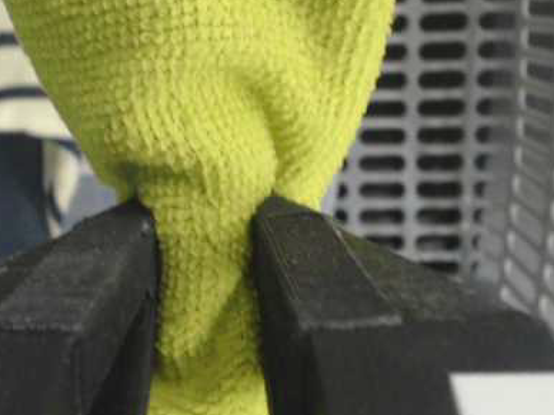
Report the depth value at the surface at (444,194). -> Around 51.1cm
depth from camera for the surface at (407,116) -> Around 47.8cm
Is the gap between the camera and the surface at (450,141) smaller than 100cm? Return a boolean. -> True
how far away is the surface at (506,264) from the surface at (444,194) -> Around 5.3cm
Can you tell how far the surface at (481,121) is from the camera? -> Around 47.6cm
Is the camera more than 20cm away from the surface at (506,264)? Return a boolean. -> True
